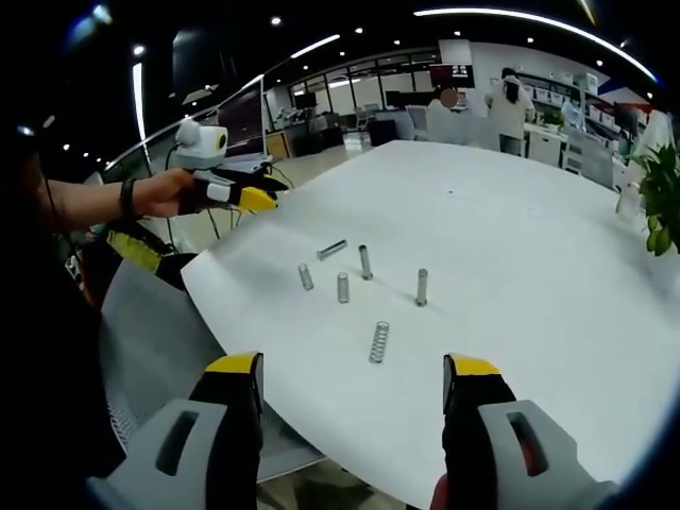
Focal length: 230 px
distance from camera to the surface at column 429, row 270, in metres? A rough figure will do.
About 0.33 metres.
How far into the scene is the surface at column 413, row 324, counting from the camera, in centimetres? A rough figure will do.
Somewhere near 27 centimetres.
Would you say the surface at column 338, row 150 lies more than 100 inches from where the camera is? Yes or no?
yes
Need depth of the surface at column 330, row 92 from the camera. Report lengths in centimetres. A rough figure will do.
It's 462 centimetres away.
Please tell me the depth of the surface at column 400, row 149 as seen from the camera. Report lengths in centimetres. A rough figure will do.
I'd estimate 95 centimetres.
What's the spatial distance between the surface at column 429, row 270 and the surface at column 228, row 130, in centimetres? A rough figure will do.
Around 76 centimetres.
